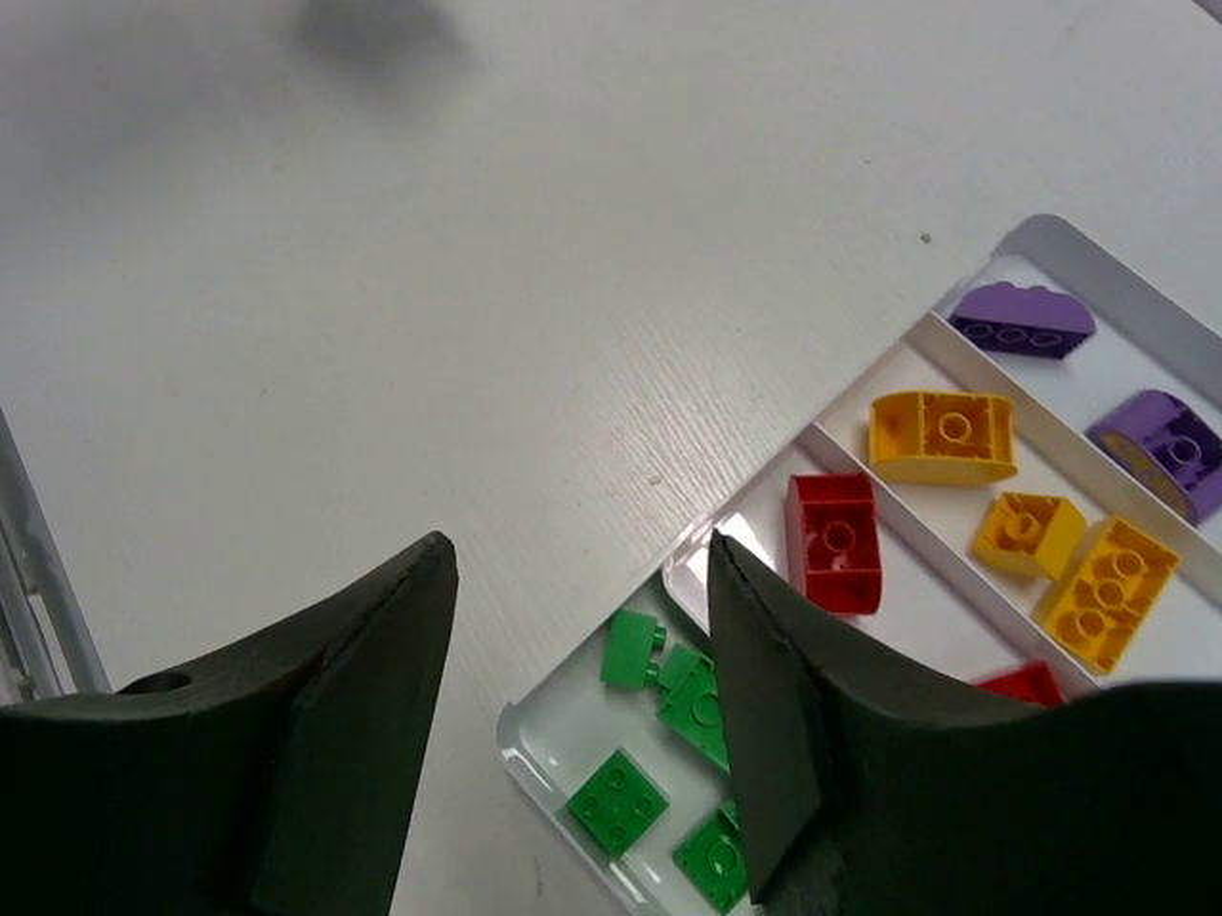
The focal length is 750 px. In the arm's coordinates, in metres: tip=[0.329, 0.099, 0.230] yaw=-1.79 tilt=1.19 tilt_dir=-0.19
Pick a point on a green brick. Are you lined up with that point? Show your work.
Green brick: at (634, 638)
Going straight down, the gripper lands at: (622, 634)
Gap right in the image ≈ 0.006 m
Gap up in the image ≈ -0.002 m
Image right, in the arm's axes = (cos(yaw), sin(yaw)) = (cos(-1.79), sin(-1.79)) = (-0.217, -0.976)
Image up, in the arm's axes = (-sin(yaw), cos(yaw)) = (0.976, -0.217)
Move = gap right × image right + gap up × image up = 0.006 × (-0.217, -0.976) + (-0.002) × (0.976, -0.217) = (-0.003, -0.005) m
Goal = tip + move = (0.329, 0.099) + (-0.003, -0.005) = (0.326, 0.094) m
Length of the move = √((-0.003)² + (-0.005)²) = 0.006 m
Lined up (within 0.02 m)? 0.006 < 0.02, so yes
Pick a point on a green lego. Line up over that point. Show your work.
Green lego: at (617, 806)
Going straight down, the gripper lands at: (622, 634)
Gap right in the image ≈ -0.003 m
Gap up in the image ≈ -0.071 m
Image right, in the arm's axes = (cos(yaw), sin(yaw)) = (cos(-1.79), sin(-1.79)) = (-0.217, -0.976)
Image up, in the arm's axes = (-sin(yaw), cos(yaw)) = (0.976, -0.217)
Move = gap right × image right + gap up × image up = -0.003 × (-0.217, -0.976) + (-0.071) × (0.976, -0.217) = (-0.069, 0.018) m
Goal = tip + move = (0.329, 0.099) + (-0.069, 0.018) = (0.260, 0.117) m
Length of the move = √((-0.069)² + 0.018²) = 0.071 m
Lined up already (within 0.02 m)? 0.071 ≥ 0.02, so no
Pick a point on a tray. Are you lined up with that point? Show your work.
Tray: at (951, 611)
Going straight down, the gripper lands at: (622, 634)
Gap right in the image ≈ 0.151 m
Gap up in the image ≈ 0.012 m
Image right, in the arm's axes = (cos(yaw), sin(yaw)) = (cos(-1.79), sin(-1.79)) = (-0.217, -0.976)
Image up, in the arm's axes = (-sin(yaw), cos(yaw)) = (0.976, -0.217)
Move = gap right × image right + gap up × image up = 0.151 × (-0.217, -0.976) + 0.012 × (0.976, -0.217) = (-0.021, -0.150) m
Goal = tip + move = (0.329, 0.099) + (-0.021, -0.150) = (0.308, -0.051) m
Length of the move = √((-0.021)² + (-0.150)²) = 0.151 m
Lined up (within 0.02 m)? 0.151 ≥ 0.02, so no
